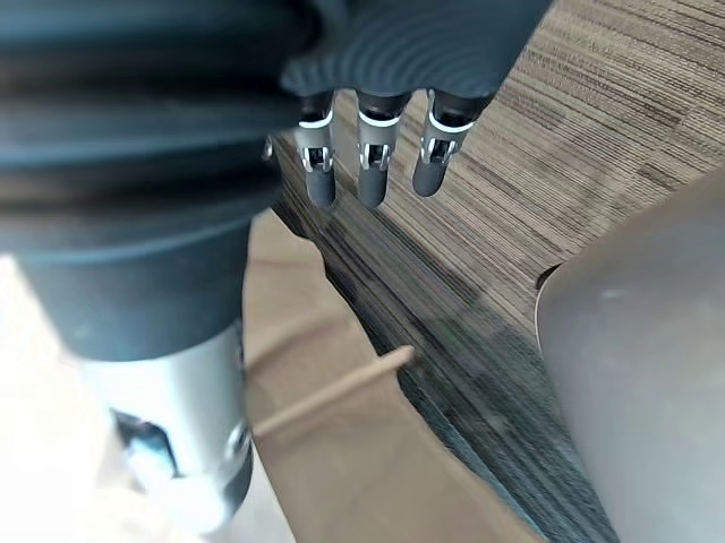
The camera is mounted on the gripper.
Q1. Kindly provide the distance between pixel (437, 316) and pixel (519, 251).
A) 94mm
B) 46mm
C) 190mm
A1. C

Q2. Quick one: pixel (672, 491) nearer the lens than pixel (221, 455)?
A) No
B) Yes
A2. A

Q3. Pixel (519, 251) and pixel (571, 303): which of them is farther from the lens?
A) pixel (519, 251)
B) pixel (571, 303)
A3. A

